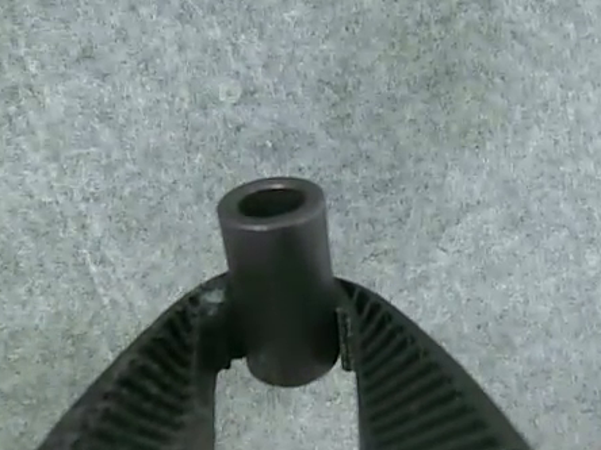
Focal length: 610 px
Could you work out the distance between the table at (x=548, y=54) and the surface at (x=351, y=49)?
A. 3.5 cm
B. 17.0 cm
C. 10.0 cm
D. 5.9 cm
C
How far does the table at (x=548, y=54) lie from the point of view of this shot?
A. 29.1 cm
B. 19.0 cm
A
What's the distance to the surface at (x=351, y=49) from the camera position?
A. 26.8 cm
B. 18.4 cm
A
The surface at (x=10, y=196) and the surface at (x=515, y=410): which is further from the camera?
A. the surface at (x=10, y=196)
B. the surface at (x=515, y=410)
B
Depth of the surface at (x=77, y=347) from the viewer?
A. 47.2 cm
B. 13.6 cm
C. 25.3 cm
C
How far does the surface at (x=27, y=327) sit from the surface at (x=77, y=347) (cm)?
2.0 cm
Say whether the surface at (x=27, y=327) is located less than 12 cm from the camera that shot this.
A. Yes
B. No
B
